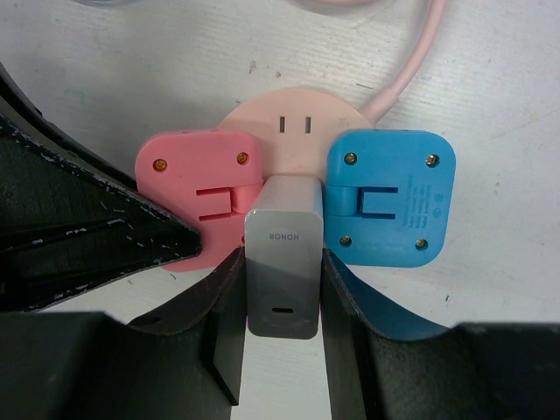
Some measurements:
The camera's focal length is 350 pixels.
camera to point (215, 399) distance pls 3.1 inches
Find the distance between point (111, 235) and the camera. 5.3 inches
For this image, determine the depth of point (19, 40). 7.6 inches
Depth estimate for point (332, 293), please. 4.0 inches
Camera-to-point (396, 140) range? 6.0 inches
Check: point (213, 59) nearer than 3 inches to camera? (Y/N) N
Depth to point (480, 52), please. 7.1 inches
What distance separates point (19, 40) from point (332, 293)? 8.9 inches
